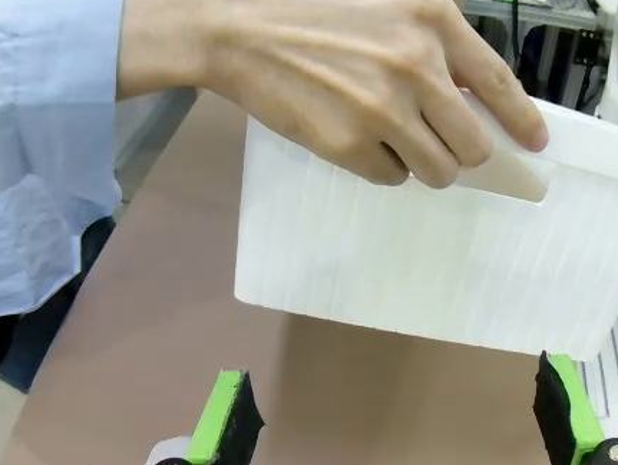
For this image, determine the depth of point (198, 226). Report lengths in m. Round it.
0.69m
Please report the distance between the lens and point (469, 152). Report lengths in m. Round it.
0.21m
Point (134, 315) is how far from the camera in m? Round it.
0.59m
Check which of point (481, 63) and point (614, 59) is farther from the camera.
point (614, 59)
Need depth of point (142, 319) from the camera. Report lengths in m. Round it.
0.58m
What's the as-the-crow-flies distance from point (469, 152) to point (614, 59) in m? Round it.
0.73m
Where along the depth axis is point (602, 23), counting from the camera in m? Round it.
1.66m
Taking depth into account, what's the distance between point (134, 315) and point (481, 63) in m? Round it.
0.50m
